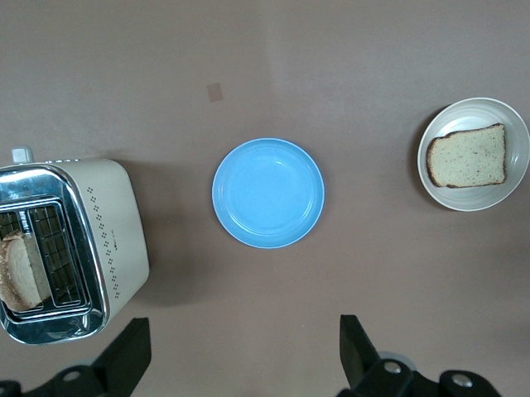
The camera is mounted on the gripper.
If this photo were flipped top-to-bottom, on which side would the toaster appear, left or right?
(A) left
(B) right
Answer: A
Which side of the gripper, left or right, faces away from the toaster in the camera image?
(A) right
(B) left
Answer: A
